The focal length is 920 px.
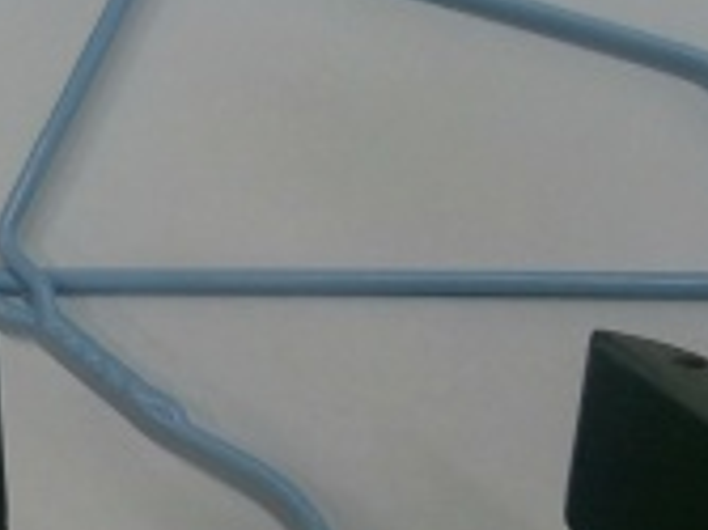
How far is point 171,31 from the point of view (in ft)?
0.689

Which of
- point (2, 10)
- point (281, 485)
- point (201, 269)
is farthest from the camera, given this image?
point (2, 10)

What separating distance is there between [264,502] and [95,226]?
68 mm

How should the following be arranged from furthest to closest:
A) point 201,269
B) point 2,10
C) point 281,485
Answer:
point 2,10 > point 201,269 > point 281,485

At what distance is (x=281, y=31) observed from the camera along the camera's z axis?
210mm

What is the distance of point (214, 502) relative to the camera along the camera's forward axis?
0.160 metres

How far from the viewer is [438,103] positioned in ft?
0.661

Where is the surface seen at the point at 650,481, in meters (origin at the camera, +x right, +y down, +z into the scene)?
(0.028, 0.021, 0.091)

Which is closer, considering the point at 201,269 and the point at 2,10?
the point at 201,269

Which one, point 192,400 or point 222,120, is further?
point 222,120

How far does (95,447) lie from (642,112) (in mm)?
128

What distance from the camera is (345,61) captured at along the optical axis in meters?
0.207

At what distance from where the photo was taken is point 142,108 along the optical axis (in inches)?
7.87

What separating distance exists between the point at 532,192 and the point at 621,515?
4.09 inches

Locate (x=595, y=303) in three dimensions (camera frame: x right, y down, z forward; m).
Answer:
(0.044, 0.008, 0.181)

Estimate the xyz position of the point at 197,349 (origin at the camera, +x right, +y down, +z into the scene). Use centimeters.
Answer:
(-3.0, 1.6, 17.4)

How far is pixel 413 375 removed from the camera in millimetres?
173

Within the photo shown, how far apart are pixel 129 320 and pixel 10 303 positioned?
0.082ft

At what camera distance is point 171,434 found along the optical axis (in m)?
0.166

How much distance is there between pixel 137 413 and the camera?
167 millimetres

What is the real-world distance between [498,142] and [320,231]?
0.041 m

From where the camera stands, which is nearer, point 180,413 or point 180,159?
point 180,413

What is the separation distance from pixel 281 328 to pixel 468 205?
4.5 centimetres
